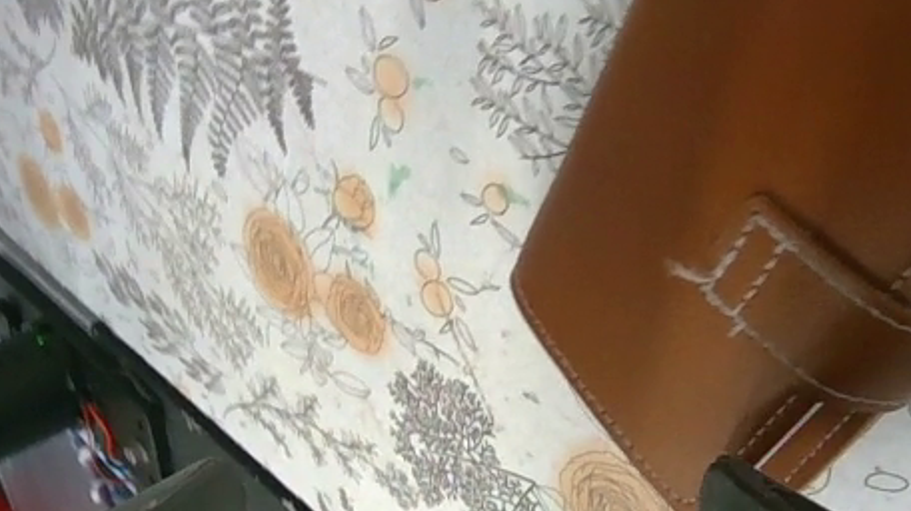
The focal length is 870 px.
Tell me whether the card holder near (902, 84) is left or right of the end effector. Easy: right.
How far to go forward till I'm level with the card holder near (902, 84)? Looks like 1.5 cm.
